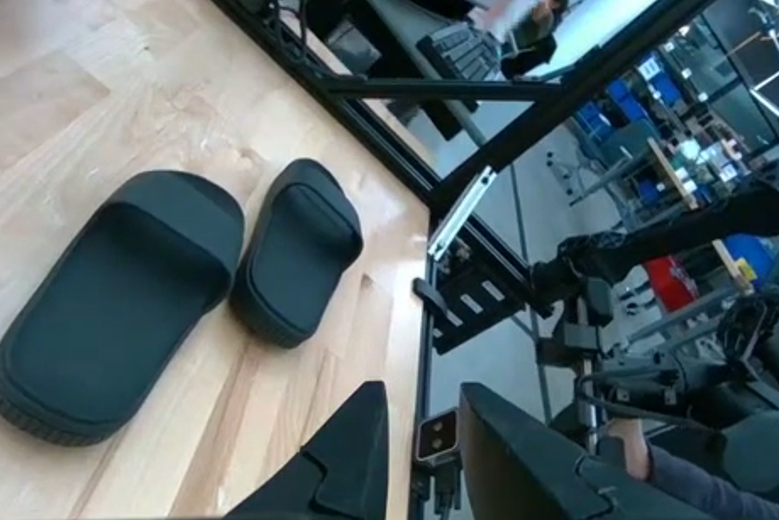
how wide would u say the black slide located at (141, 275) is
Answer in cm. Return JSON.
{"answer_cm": 8.2}
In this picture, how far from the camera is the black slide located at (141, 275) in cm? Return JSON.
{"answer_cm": 33.7}
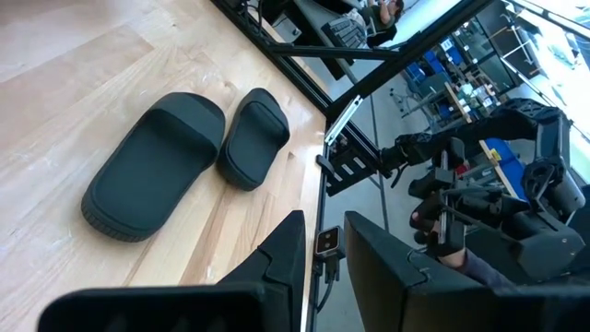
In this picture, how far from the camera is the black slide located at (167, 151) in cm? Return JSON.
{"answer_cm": 33.3}
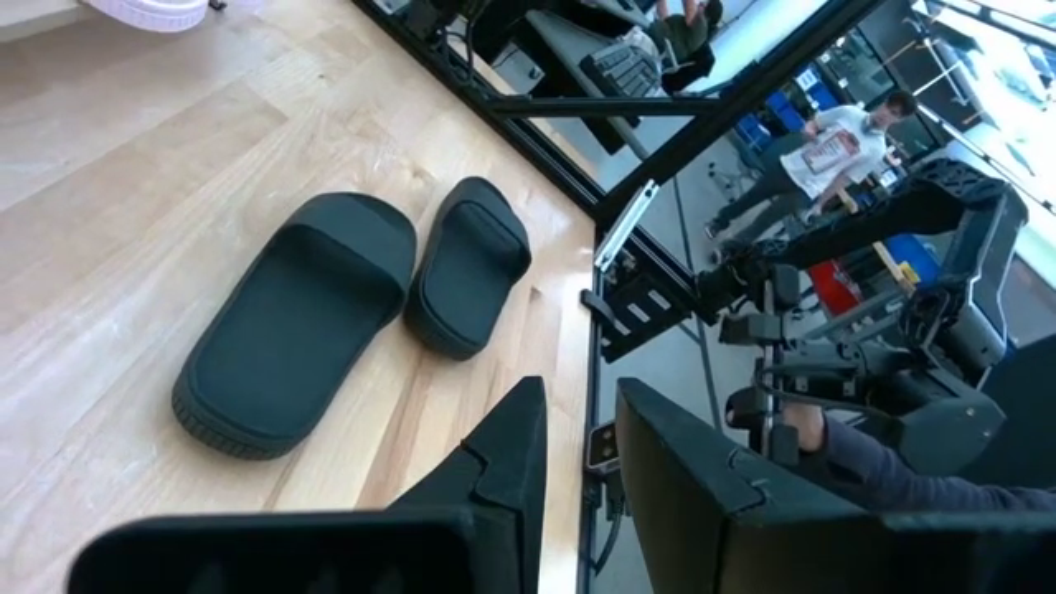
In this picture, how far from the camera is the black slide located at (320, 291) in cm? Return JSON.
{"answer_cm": 34.5}
